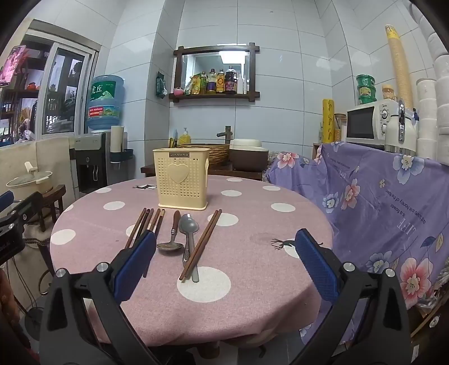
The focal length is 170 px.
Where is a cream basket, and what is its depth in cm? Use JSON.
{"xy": [181, 177], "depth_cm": 42.1}
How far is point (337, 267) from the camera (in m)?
0.06
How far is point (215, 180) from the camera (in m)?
0.76
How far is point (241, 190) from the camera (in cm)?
62.8
